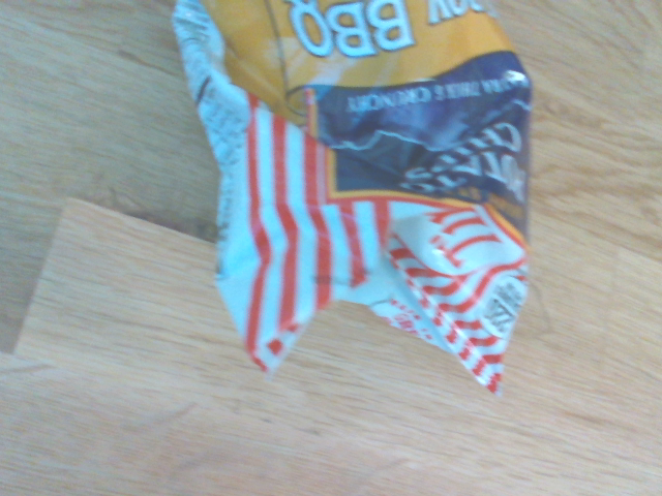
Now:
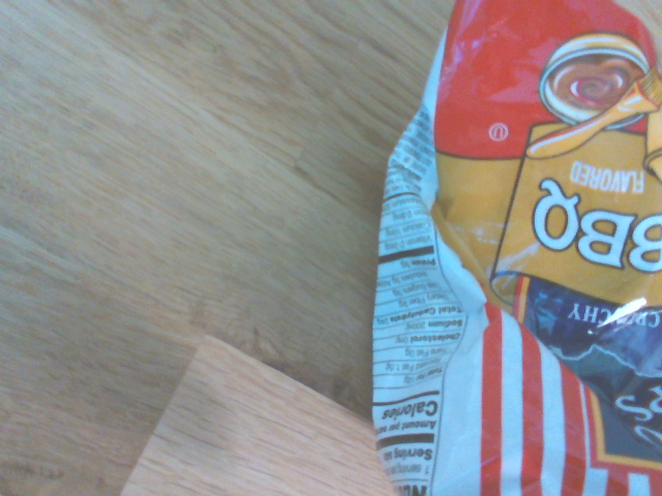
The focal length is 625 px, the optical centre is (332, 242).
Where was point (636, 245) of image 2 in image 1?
[376, 28]
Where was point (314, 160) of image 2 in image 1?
[137, 43]
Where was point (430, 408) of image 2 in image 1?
[226, 204]
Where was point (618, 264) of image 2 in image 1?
[372, 51]
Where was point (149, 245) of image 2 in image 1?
[4, 136]
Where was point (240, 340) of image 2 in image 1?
[100, 198]
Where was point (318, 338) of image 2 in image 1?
[172, 187]
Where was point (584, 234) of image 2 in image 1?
[336, 32]
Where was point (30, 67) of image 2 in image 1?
out of view
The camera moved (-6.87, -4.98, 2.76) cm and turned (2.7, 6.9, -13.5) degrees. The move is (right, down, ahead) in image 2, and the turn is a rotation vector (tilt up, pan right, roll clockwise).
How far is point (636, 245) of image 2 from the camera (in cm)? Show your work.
Same point in image 1: (376, 28)
Lens distortion: small
With the camera's turn undone = (376, 28) rotated by (-2.7, -6.9, 13.5) degrees = (346, 68)
Disparity in x = 346 - 636 = -290 px
Pixels from centre = 346 - 332 = 14 px
Depth = (focal length × move right - pixels from centre × move ahead) / disparity = (625 × (-6.87) - 14 × 2.76) / (-290) = (-4293.75 - 38.64) / (-290) = -4332.39 / (-290) = 14.9 cm
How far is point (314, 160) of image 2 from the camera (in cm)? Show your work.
Same point in image 1: (137, 43)
Lens distortion: small
With the camera's turn undone = (137, 43) rotated by (-2.7, -6.9, 13.5) degrees = (106, 18)
Disparity in x = 106 - 314 = -208 px
Pixels from centre = 106 - 332 = -226 px
Depth = (focal length × move right - pixels from centre × move ahead) / disparity = (625 × (-6.87) - (-226) × 2.76) / (-208) = (-4293.75 - (-623.76)) / (-208) = -3669.99 / (-208) = 17.6 cm
